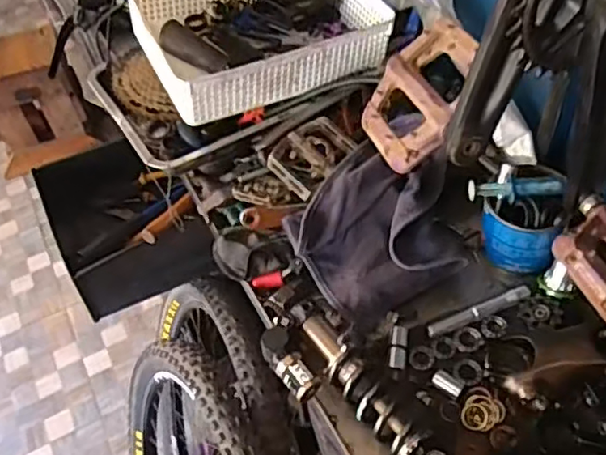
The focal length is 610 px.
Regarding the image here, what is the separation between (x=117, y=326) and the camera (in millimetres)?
1733

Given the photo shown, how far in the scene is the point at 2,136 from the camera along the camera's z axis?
2.093m

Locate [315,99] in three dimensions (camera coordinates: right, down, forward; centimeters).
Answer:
(1.8, -17.7, 85.7)

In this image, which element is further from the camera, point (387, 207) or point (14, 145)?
point (14, 145)

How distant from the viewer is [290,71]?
81.6 centimetres

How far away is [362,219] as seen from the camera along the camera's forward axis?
753 millimetres

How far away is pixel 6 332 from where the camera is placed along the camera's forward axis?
179.0cm

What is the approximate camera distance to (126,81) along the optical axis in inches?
36.15

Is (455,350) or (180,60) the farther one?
(180,60)

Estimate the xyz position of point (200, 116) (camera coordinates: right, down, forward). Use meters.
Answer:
(-0.131, -0.141, 0.793)

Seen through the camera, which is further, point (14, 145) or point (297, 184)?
point (14, 145)

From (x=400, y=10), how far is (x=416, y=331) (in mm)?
447

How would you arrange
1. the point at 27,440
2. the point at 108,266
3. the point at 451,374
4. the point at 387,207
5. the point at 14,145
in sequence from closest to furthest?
1. the point at 451,374
2. the point at 387,207
3. the point at 108,266
4. the point at 27,440
5. the point at 14,145

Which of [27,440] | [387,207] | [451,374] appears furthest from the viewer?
[27,440]

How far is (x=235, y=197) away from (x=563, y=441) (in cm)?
48.9

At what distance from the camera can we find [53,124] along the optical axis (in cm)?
214.8

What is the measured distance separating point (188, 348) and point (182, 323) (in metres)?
0.299

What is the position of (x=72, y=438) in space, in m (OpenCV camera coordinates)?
(-0.581, 0.532, 1.547)

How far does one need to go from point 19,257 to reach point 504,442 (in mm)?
1757

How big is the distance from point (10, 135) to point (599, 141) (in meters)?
2.083

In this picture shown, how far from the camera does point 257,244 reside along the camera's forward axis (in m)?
0.775

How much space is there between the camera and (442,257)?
0.724m

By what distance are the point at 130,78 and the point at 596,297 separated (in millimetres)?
737
